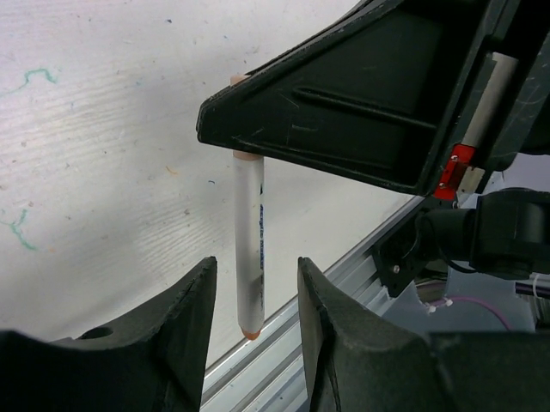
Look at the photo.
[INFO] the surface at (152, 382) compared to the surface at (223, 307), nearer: The surface at (152, 382)
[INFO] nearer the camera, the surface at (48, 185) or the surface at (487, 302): The surface at (48, 185)
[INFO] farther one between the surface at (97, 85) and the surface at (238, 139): The surface at (97, 85)
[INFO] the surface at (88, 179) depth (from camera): 21 centimeters
